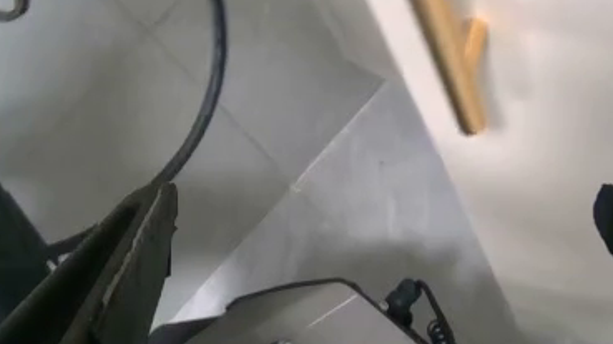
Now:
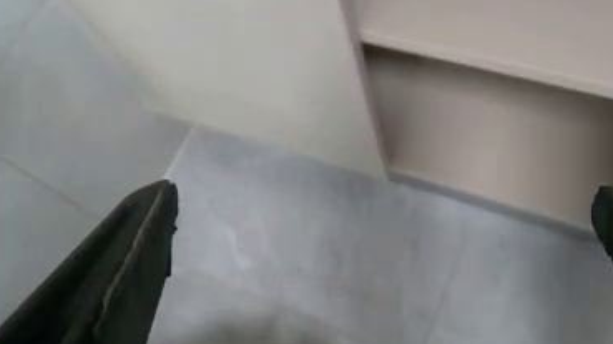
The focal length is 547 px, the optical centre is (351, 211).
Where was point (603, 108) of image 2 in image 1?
out of view
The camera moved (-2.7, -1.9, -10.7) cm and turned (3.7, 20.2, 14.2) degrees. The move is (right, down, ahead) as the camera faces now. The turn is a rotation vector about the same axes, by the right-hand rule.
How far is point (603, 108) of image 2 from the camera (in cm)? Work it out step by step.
In image 1: out of view, so can't triangulate
Depth by eye ≈ 77.3 cm
